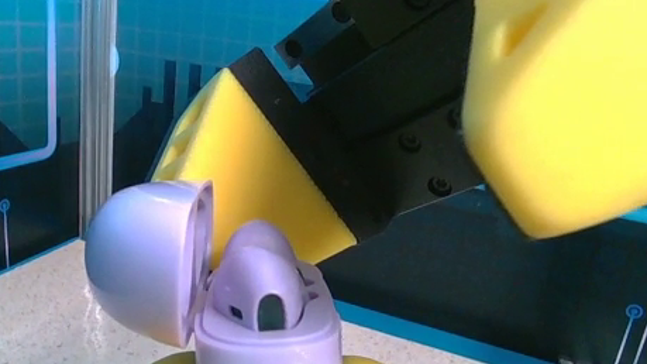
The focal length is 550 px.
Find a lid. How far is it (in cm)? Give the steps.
Position in the image: (147, 256)
Edges: (142, 335), (152, 182)
Span in the image = sqrt((152 - 142)^2 + (335 - 182)^2) = 153 px
Actual span: about 2.3 cm
Depth = focal length * actual span / span in the image = 550 * 2.3 / 153 = 8.3 cm
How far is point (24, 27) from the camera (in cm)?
74.3
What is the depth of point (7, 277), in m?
0.752
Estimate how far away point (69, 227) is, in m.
0.909
